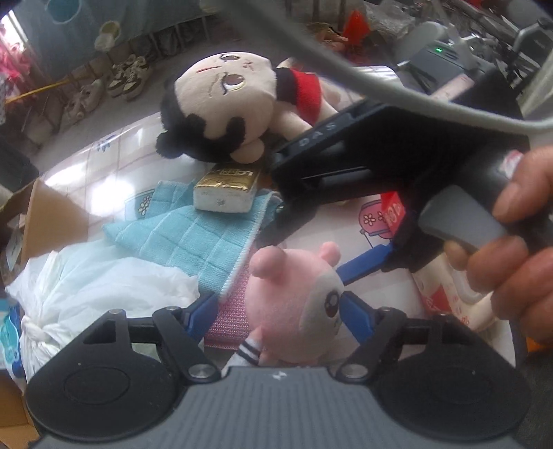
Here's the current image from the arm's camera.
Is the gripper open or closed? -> Open
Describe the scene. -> A black gripper reaches over a cluttered surface, with a round pink object with small rounded bumps on top near its fingers. Around it are a crinkled white bag, a blue cloth, a small golden packet and a cream plush toy with dark patches. A person's hand is visible at the right, and shoes lie on the floor in the background.
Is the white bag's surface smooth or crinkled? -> Crinkled
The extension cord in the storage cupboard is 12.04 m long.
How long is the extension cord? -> 12.04 m
Camera distance of point (x=202, y=262)? -> 8.4 inches
Please tell me the depth of the white plastic bag near (x=97, y=287) as seen from the camera. -> 5.2 inches
How much distance separates the camera from the point near (x=228, y=311)? -> 8.1 inches
